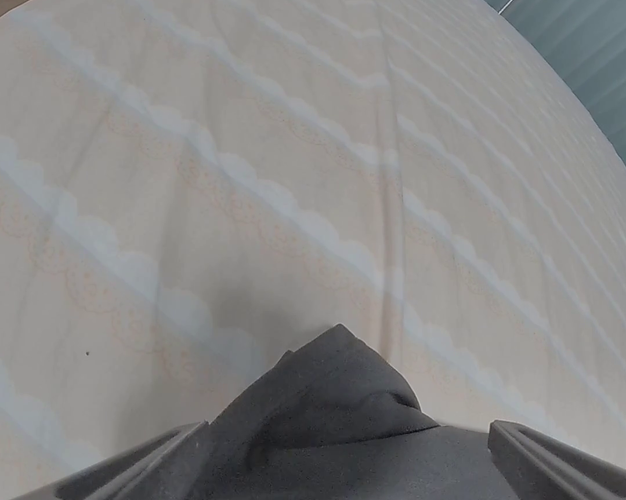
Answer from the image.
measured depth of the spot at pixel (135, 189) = 0.140 metres
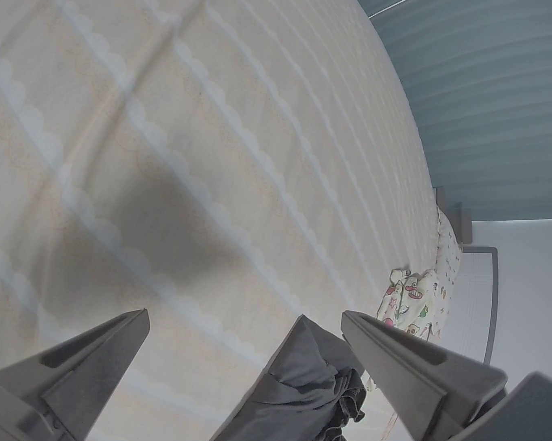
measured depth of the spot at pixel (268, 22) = 0.230 metres
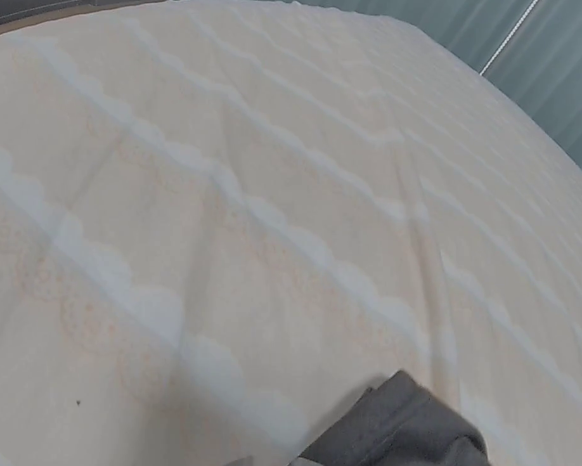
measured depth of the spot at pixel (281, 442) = 0.096 metres
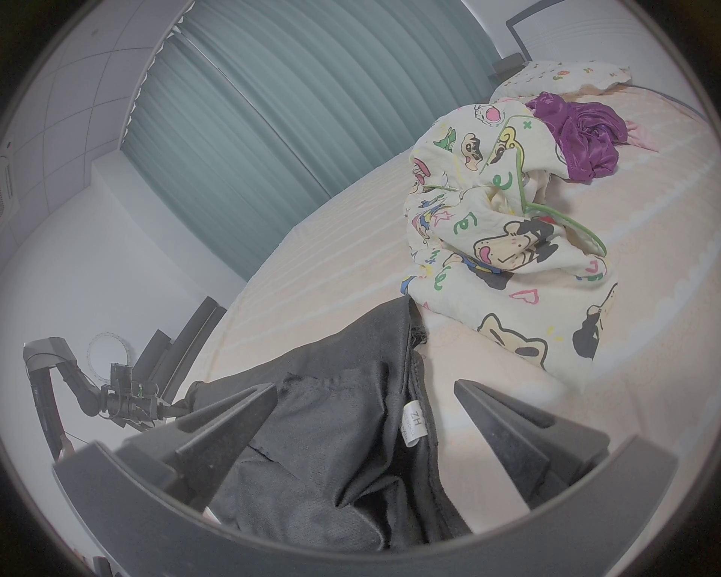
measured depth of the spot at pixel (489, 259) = 0.117 metres
